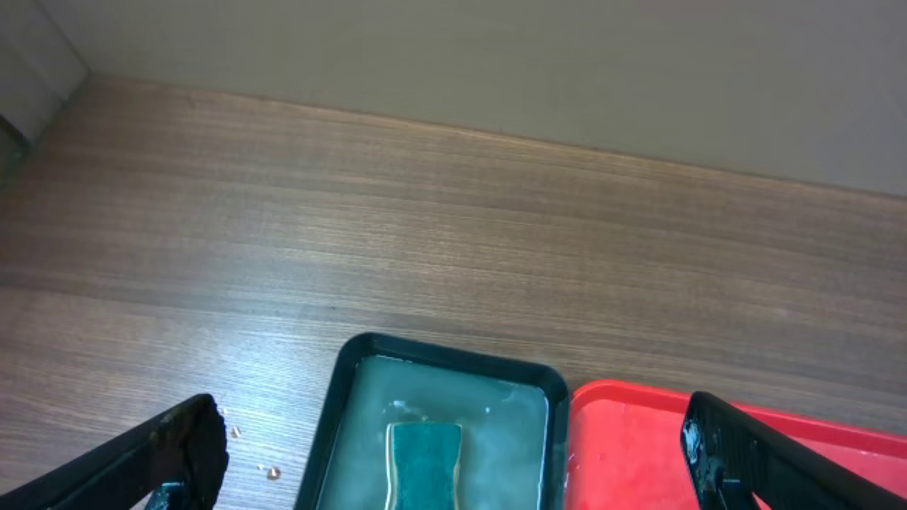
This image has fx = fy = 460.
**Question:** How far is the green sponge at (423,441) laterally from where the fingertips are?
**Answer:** Left 2 centimetres

